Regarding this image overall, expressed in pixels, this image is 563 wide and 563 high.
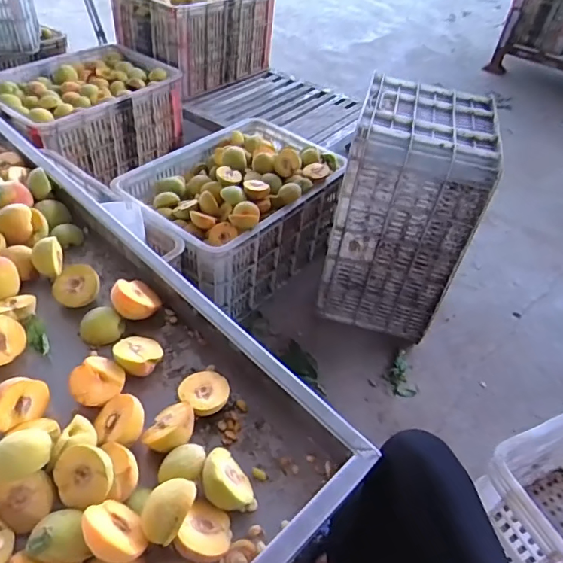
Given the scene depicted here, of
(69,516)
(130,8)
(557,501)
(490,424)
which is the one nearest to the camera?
(69,516)

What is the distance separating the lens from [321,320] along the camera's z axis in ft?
4.091

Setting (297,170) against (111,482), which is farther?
(297,170)

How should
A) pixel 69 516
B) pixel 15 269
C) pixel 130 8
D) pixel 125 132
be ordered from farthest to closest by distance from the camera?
1. pixel 130 8
2. pixel 125 132
3. pixel 15 269
4. pixel 69 516

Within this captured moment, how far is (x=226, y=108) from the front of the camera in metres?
1.760

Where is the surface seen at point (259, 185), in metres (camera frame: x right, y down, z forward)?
(-0.052, -0.223, 1.145)

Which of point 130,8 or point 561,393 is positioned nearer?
point 561,393

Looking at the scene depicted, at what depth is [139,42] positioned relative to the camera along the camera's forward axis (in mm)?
1685

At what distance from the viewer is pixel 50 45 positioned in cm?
171.3

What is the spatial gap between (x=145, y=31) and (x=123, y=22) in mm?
111

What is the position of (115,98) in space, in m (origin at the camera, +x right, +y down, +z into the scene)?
(-0.473, -0.521, 1.404)

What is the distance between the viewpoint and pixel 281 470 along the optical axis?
1.836 ft

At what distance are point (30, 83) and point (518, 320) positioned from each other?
1542mm

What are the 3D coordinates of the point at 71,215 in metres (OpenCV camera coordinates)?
(-0.355, -0.112, 0.834)

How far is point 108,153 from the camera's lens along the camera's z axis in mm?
1459

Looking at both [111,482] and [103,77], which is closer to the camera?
[111,482]

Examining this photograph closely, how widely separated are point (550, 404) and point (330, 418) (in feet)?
2.820

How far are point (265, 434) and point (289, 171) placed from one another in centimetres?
77.1

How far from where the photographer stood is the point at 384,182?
961 millimetres

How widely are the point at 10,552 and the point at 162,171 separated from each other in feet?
3.198

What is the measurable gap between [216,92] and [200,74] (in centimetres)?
11.7

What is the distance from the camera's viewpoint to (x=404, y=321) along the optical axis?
3.924 ft

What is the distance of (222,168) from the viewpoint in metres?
1.193
